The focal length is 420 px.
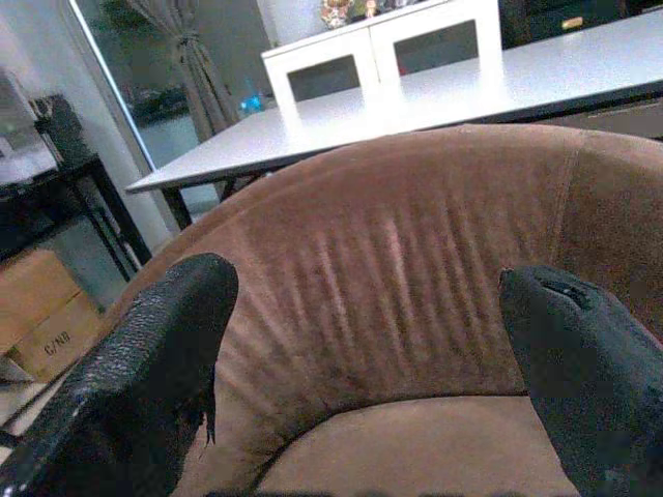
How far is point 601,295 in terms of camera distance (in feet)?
0.247

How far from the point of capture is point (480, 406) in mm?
600

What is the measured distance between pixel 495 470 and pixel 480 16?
44.16 inches

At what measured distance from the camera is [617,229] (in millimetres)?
464

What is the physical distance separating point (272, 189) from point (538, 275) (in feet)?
1.923

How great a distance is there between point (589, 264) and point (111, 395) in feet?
1.764

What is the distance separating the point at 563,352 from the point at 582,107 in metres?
0.674

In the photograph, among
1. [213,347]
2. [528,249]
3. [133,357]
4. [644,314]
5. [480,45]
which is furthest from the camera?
[480,45]

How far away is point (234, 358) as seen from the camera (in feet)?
1.898

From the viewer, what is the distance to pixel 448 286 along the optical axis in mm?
576

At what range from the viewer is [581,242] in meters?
0.493

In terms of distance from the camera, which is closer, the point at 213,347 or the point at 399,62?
the point at 213,347

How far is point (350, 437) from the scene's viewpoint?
2.015ft

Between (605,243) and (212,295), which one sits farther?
(605,243)

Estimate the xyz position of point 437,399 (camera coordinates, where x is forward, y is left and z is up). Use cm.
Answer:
(63.3, -15.3, -22.7)

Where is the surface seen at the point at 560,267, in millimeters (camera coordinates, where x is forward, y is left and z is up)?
(512, -274, -24)

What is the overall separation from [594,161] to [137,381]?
56.8cm

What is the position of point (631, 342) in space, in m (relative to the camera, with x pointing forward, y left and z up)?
(0.065, -0.046, -0.014)

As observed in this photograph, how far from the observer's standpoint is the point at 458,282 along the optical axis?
1.874 feet

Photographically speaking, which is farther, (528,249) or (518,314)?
(528,249)

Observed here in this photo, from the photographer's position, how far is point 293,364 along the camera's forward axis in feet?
2.027

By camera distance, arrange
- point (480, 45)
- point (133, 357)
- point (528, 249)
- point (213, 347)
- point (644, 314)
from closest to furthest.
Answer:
point (133, 357)
point (213, 347)
point (644, 314)
point (528, 249)
point (480, 45)
